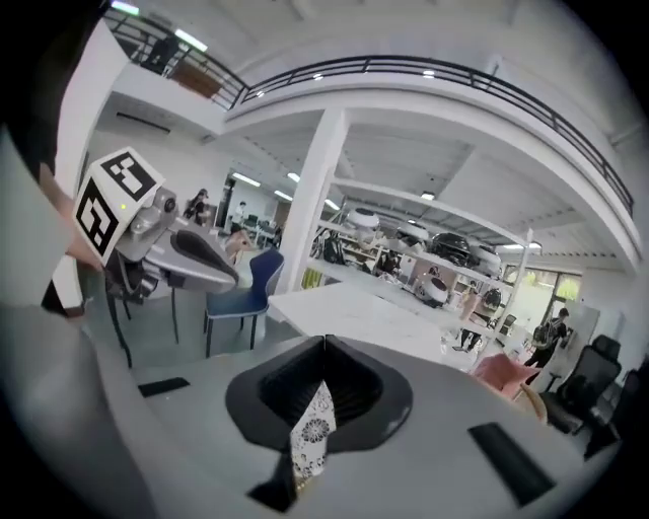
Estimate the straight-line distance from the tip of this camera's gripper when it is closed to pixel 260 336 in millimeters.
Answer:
1480

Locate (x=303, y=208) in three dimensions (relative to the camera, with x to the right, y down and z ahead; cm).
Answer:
(-19.8, -49.7, 139.4)

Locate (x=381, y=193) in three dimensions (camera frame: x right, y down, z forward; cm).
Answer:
(49.3, -58.6, 121.2)

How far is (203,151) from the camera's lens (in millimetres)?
2669

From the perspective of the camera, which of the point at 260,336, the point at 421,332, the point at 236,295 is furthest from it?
the point at 260,336

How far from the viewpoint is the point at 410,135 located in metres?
1.462

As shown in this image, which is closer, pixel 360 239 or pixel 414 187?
pixel 360 239

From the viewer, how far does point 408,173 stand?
234.8cm

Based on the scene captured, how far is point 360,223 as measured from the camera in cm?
122.9

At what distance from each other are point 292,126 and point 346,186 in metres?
1.315

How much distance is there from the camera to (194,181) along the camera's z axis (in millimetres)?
2843

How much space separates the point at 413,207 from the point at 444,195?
1.725 metres

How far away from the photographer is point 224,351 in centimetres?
98.0

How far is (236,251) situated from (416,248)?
2363 millimetres

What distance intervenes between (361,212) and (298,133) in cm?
197.8

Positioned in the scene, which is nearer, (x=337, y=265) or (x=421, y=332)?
(x=421, y=332)

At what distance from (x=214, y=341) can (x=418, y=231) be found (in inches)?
75.47

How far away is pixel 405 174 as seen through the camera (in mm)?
2417

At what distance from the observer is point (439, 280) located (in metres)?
1.243

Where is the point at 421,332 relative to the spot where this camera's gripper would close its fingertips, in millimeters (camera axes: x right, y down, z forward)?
(487, 306, 539)

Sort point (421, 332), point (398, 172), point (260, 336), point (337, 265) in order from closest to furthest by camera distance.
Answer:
point (421, 332), point (260, 336), point (337, 265), point (398, 172)

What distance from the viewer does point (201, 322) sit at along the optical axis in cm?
114.3

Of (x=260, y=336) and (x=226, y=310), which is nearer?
(x=226, y=310)

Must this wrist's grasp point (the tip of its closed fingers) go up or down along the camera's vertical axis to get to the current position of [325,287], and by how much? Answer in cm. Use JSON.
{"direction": "down", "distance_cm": 10.7}

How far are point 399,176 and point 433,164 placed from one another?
829 millimetres

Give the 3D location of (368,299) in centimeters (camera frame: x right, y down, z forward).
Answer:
(27.6, 24.3, 92.5)

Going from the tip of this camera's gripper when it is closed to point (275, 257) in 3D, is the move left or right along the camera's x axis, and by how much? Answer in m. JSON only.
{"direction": "left", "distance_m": 0.356}
